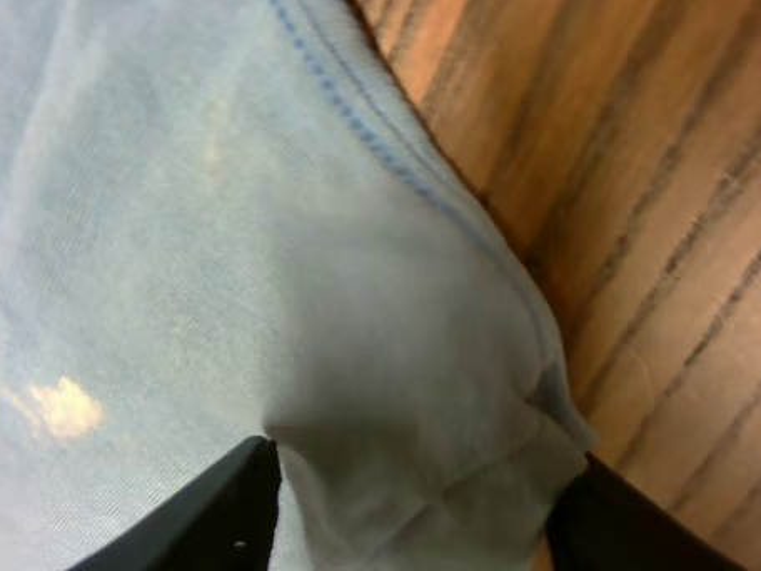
Query: Find the gripper displacement, left-right and up-down in the camera view, that aligns it with the cloth at pixel [201, 267].
(A) right by 37 mm and up by 31 mm
(B) left by 37 mm and down by 31 mm
(C) right by 37 mm and down by 31 mm
(D) left by 37 mm and up by 31 mm
Result: (D) left by 37 mm and up by 31 mm
Query: How far ahead along the tool axis is the cloth at pixel [201, 267] from the TCP?
Result: 15 mm
